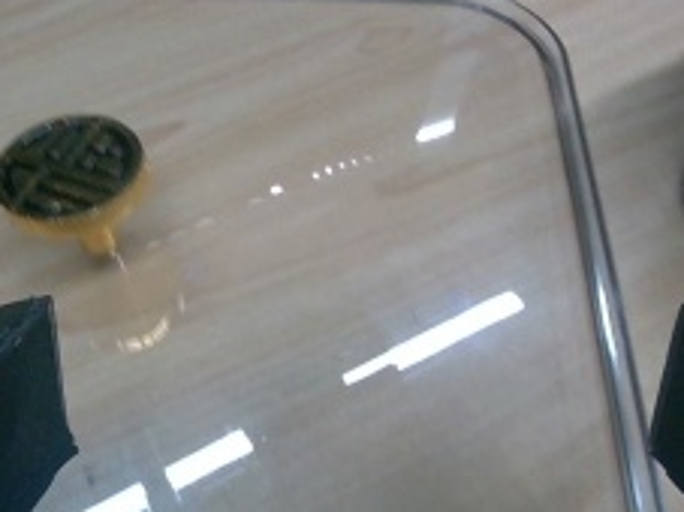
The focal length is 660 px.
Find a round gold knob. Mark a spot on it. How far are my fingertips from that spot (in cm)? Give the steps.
Where the fingertips would meet: pixel (354, 351), depth ≈ 11.4 cm
Round gold knob: pixel (70, 179), depth ≈ 14.0 cm
Ahead = object depth - fingertip depth = 14.0 - 11.4 = 2.6 cm
Right of the fingertips ≈ -5.8 cm
Down from the fingertips ≈ -3.5 cm
Straight-line distance = √(ahead² + right² + down²) = √(2.6² + (-5.8)² + (-3.5)²) = 7.3 cm
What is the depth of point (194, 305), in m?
0.161
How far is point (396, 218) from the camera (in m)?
0.174
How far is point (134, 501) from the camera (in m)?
0.134
